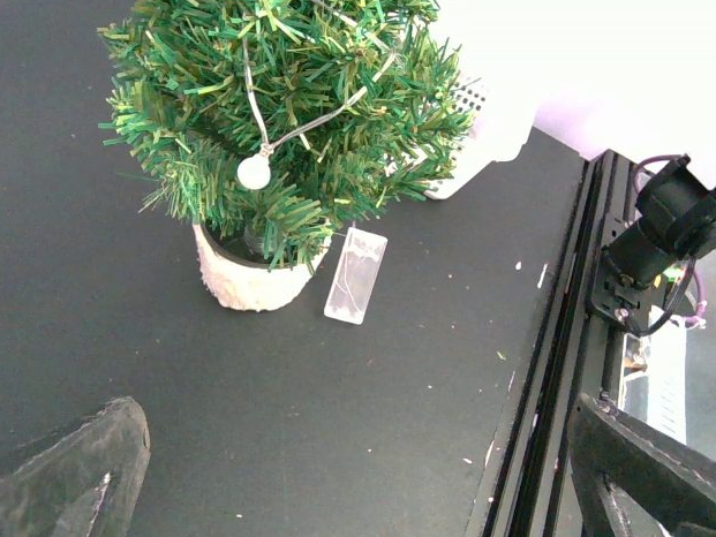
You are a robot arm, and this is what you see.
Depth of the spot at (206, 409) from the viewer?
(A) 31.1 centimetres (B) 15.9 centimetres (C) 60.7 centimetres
A
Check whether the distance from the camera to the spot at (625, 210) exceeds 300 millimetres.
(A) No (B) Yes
B
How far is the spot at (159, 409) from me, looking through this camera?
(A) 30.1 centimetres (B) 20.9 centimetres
A
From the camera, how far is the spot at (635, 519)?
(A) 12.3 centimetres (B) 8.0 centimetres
B
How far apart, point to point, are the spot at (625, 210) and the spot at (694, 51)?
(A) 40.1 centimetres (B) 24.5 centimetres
B
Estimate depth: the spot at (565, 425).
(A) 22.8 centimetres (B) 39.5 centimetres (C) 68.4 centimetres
B
